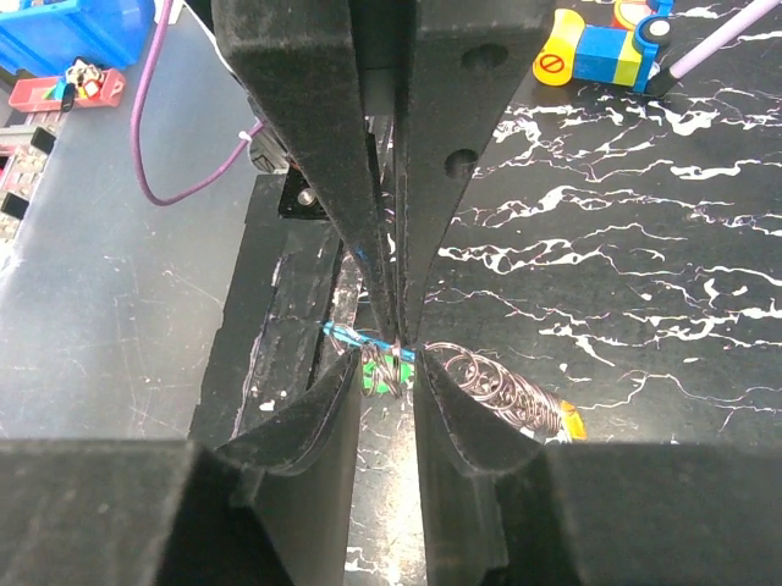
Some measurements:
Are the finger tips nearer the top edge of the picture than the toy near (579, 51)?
no

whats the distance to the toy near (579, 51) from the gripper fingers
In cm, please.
41.7 cm

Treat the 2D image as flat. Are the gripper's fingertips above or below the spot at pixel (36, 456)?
above

